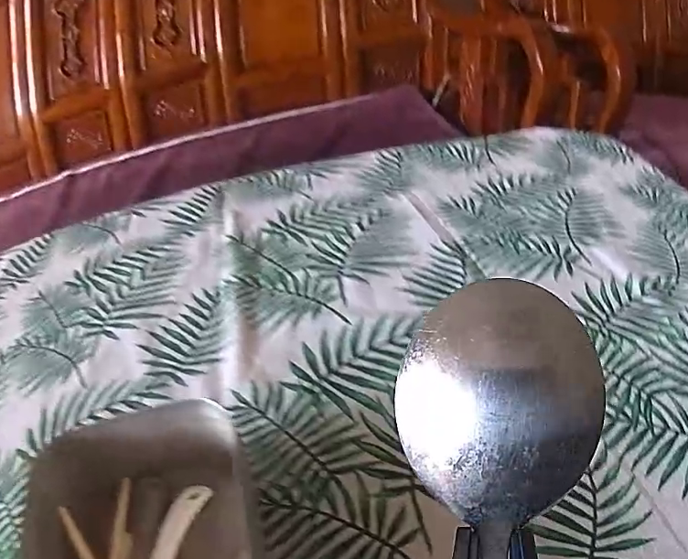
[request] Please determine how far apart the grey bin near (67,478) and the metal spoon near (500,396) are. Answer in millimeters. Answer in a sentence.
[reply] As the crow flies, the grey bin near (67,478) to the metal spoon near (500,396) is 264 mm.
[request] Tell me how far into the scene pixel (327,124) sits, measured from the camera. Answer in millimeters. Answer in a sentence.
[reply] The distance between the lens and pixel (327,124) is 1085 mm.
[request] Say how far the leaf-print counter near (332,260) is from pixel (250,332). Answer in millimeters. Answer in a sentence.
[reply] The estimated distance from pixel (250,332) to the leaf-print counter near (332,260) is 104 mm.
